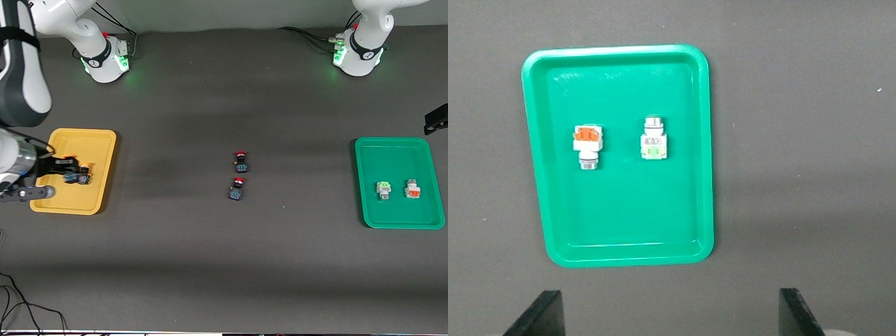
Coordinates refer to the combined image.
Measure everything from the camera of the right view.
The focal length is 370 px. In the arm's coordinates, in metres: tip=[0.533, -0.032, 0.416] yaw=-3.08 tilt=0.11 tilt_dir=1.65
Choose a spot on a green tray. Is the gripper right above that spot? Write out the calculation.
Green tray: pixel (627, 218)
Spot straight below the gripper: (688, 161)
Gap right in the picture ≈ -0.102 m
Gap up in the picture ≈ -0.091 m
Picture right, in the arm's axes = (cos(yaw), sin(yaw)) = (cos(-3.08), sin(-3.08)) = (-0.998, -0.062)
Picture up, in the arm's axes = (-sin(yaw), cos(yaw)) = (0.062, -0.998)
Move = gap right × picture right + gap up × picture up = -0.102 × (-0.998, -0.062) + (-0.091) × (0.062, -0.998) = (0.096, 0.097) m
Goal = tip + move = (0.533, -0.032) + (0.096, 0.097) = (0.629, 0.065) m
Length of the move = √(0.096² + 0.097²) = 0.136 m
Lined up (within 0.02 m)? 0.136 ≥ 0.02, so no
